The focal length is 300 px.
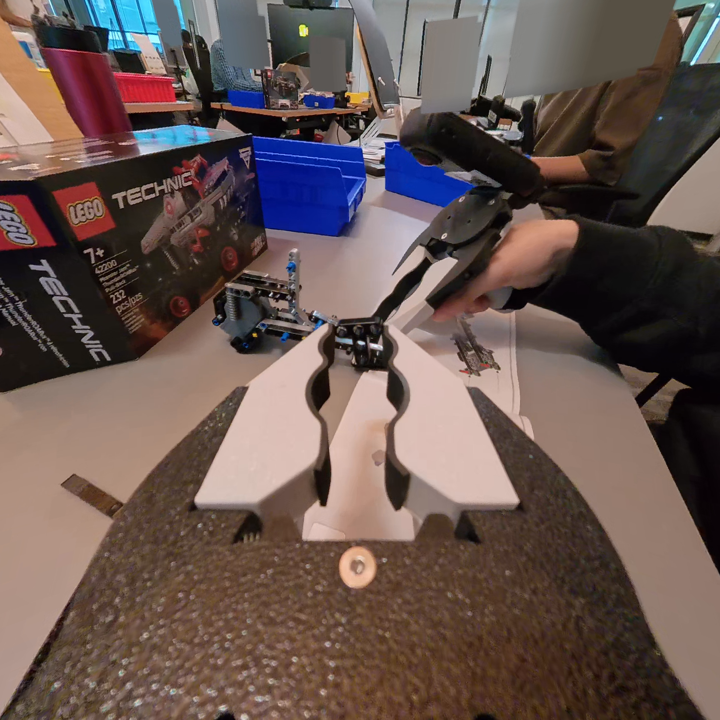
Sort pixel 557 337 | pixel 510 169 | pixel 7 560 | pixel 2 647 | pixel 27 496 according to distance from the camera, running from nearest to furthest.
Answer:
pixel 2 647 < pixel 7 560 < pixel 27 496 < pixel 510 169 < pixel 557 337

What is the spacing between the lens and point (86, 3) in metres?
4.126

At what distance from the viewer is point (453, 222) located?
265mm

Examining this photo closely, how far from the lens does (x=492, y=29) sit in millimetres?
4282

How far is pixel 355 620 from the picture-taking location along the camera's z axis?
0.044 metres

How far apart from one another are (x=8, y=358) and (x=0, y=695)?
202 millimetres

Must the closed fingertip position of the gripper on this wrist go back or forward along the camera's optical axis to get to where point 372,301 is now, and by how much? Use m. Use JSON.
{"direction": "forward", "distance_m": 0.213}

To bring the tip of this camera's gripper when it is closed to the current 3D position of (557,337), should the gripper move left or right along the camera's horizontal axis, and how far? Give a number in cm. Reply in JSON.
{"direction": "right", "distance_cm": 21.7}

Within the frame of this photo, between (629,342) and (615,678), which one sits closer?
(615,678)

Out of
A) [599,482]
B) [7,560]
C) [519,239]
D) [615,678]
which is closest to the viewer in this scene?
[615,678]

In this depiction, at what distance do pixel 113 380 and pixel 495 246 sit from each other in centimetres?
33.5

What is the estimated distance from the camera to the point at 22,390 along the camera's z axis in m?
0.235

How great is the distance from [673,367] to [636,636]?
32.7 centimetres

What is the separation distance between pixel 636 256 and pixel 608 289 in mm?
30

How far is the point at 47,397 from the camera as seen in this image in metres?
0.231

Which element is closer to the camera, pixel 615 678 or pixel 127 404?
pixel 615 678

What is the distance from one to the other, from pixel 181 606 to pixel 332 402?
0.201 metres

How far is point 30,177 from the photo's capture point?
0.573 feet

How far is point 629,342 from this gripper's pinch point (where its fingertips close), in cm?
26.6

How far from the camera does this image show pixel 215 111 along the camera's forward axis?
9.286 feet

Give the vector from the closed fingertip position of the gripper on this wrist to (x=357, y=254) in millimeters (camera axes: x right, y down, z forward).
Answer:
(-4, -149, 312)

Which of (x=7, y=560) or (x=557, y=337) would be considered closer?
(x=7, y=560)

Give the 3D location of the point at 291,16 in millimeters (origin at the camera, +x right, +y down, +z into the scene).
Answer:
(-1050, -5298, 4662)

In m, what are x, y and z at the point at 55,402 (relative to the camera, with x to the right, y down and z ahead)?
(-0.231, 0.032, 0.229)

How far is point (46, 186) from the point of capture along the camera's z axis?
0.180 m

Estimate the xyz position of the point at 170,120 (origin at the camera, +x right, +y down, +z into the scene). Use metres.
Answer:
(-1.127, -1.421, 1.796)

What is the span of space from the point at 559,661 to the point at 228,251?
0.408m
